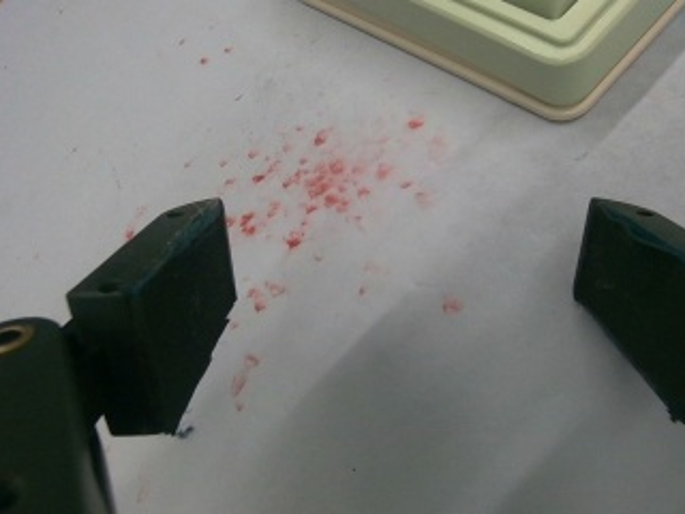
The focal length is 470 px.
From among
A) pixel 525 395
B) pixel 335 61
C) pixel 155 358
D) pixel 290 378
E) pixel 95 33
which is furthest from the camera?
pixel 95 33

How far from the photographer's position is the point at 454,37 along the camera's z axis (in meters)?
0.123

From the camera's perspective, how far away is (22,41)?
0.291 metres

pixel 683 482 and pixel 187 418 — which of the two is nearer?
pixel 683 482

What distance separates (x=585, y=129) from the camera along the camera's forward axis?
11.3cm

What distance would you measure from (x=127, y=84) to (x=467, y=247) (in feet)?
0.599

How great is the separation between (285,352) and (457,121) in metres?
0.081

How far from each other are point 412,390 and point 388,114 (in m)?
0.084

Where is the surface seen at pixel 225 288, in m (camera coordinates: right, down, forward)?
(-0.025, 0.007, 0.103)

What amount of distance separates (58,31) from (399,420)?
0.293 meters

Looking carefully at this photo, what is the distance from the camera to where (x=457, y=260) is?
115 millimetres

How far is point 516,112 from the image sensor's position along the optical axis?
12.4 centimetres

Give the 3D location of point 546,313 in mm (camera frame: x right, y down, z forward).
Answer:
(46, 13, 100)

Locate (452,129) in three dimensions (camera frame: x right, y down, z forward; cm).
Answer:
(3.2, -3.6, 13.1)

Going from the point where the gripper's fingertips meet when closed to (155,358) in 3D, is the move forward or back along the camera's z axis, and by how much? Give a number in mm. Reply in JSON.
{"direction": "back", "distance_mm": 32}

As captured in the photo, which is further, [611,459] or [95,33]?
[95,33]

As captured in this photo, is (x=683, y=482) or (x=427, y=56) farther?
(x=427, y=56)

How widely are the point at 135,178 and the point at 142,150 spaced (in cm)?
1.3

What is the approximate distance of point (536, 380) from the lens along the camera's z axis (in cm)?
9.6

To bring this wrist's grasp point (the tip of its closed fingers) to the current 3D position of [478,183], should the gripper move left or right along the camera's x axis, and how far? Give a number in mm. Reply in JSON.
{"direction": "right", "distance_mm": 22}

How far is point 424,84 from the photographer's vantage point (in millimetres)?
142

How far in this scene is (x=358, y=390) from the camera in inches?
4.45

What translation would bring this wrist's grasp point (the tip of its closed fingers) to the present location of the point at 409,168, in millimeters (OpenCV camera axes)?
(6, -21, 25)

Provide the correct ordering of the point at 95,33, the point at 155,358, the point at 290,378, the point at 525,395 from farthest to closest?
1. the point at 95,33
2. the point at 290,378
3. the point at 525,395
4. the point at 155,358

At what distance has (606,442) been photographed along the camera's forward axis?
0.282 feet

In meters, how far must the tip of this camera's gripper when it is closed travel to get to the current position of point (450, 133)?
0.042

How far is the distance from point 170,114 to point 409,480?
16.6 centimetres
